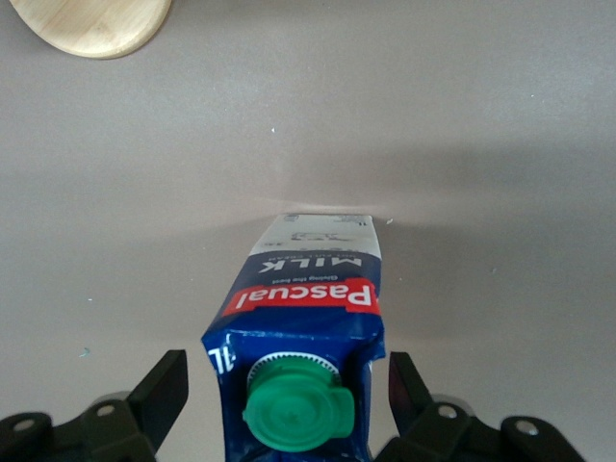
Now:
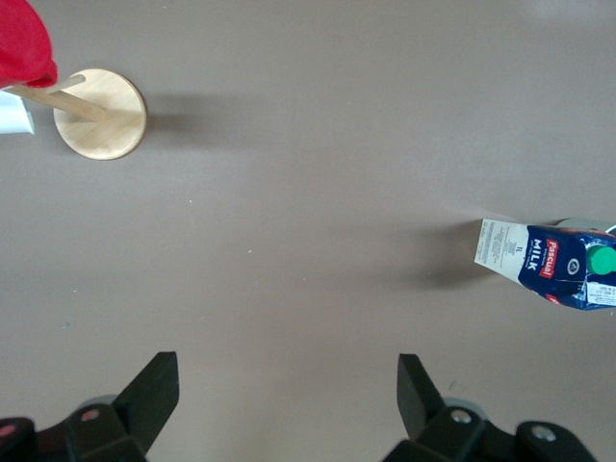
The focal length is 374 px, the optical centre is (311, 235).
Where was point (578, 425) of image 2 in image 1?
out of view
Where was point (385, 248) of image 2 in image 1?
out of view
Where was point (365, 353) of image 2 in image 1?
[596, 401]
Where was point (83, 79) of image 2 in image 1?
out of view
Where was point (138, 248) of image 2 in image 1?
[183, 226]
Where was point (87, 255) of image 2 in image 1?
[99, 240]
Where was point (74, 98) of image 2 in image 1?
out of view
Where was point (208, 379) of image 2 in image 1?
hidden
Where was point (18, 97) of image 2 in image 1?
out of view
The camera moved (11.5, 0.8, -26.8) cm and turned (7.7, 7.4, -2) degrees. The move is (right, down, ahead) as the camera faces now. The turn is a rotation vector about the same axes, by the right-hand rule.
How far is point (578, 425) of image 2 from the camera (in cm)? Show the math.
Match in image 1: out of view, so can't triangulate
Estimated depth ≈ 63.5 cm
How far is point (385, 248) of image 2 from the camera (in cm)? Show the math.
Match in image 1: out of view, so can't triangulate
Estimated depth ≈ 57.8 cm
